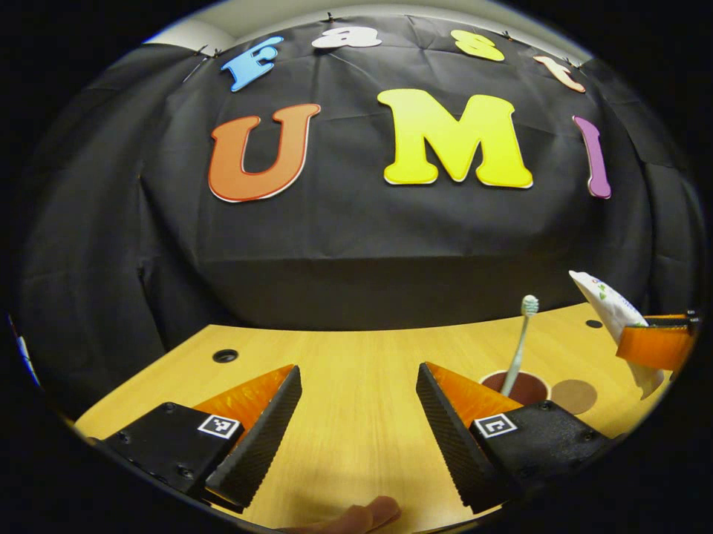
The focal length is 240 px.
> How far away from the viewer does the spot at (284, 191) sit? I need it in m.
0.476
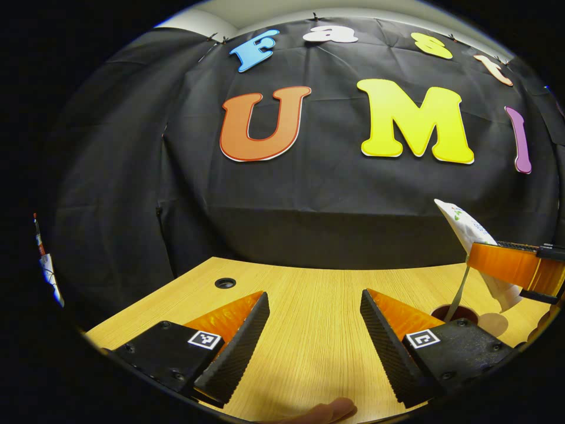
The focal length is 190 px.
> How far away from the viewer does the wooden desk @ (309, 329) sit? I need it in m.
0.247
